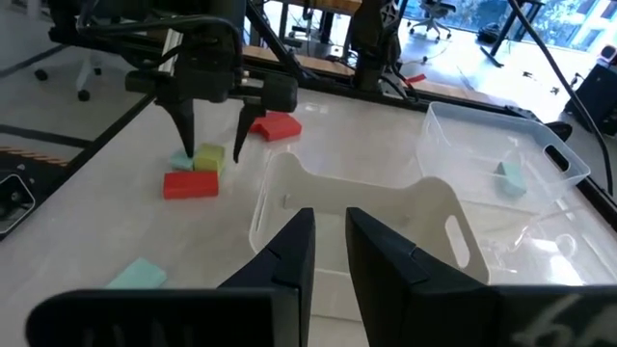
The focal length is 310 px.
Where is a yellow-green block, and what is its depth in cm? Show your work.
Pixel: (208, 158)
Endpoints: (194, 155), (223, 161)
Size in the image = √((223 - 194)² + (161 - 155)²) = 30 px
Actual size ≈ 3.4 cm
Depth = focal length × actual size / size in the image = 310 × 3.4 / 30 = 35.1 cm
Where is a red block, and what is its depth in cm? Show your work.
Pixel: (185, 183)
Endpoints: (163, 185), (218, 185)
Size in the image = 218 - 163 = 55 px
Actual size ≈ 6.0 cm
Depth = focal length × actual size / size in the image = 310 × 6.0 / 55 = 33.8 cm
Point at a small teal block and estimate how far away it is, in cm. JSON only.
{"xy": [511, 184], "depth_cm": 46.8}
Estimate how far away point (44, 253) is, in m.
0.28
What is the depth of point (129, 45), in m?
0.63
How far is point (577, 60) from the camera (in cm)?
358.7
